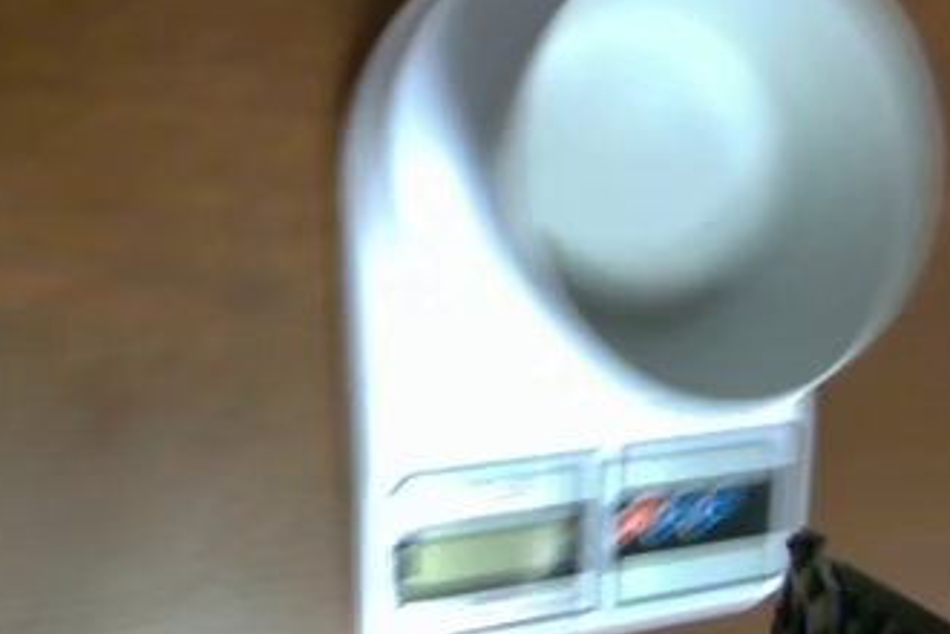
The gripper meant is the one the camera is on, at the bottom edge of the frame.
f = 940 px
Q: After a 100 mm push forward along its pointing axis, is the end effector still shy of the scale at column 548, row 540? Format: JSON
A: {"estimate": true}
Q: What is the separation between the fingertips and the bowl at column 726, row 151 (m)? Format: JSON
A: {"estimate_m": 0.227}
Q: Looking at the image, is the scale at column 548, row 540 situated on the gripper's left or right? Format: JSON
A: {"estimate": "right"}
